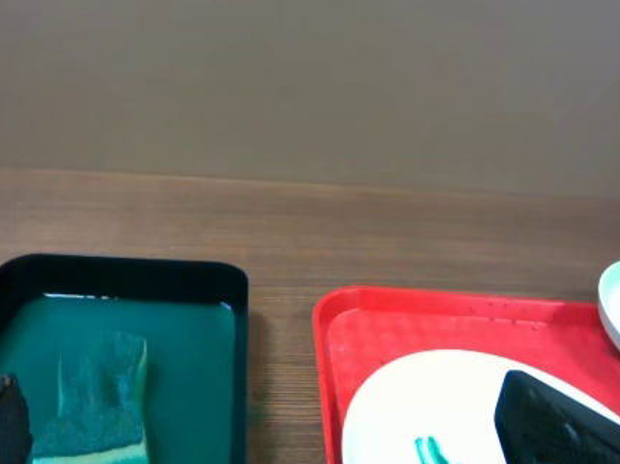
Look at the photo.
Which way and how far, on each of its three axes, should the hand travel to reach the green sponge seen at column 90, row 447? Roughly is fine. Tell me briefly. Should be 9 cm to the left, 13 cm down and 9 cm forward.
In the approach direction, what's the distance between the fingertips and the dark green tray seen at column 54, row 297? Roughly is fine. Tell me briefly. 24 cm or so.
How big is the sideways gap from the hand to the dark green tray seen at column 54, row 297, and which way? Roughly is fine. Tell me briefly. I'd say 17 cm to the left.
